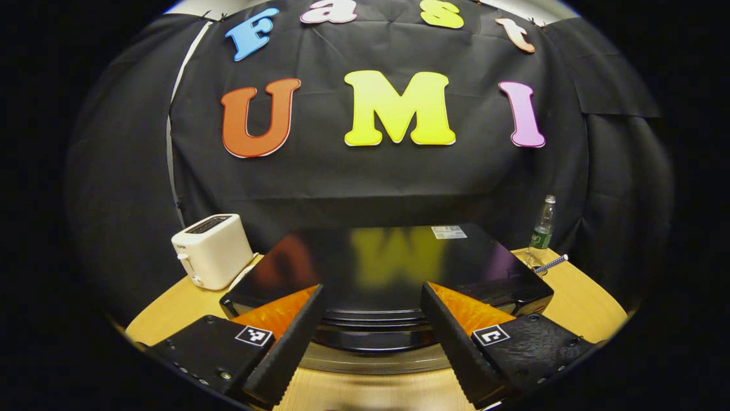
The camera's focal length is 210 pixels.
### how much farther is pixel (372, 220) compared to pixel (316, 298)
0.449 m.

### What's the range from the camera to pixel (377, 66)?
0.487 m.

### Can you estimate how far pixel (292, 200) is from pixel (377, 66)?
0.522 m.

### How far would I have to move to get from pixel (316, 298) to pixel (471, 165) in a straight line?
0.560 m.

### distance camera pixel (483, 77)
0.467 m.

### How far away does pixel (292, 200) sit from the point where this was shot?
0.570 m.

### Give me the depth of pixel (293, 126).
0.531 m.

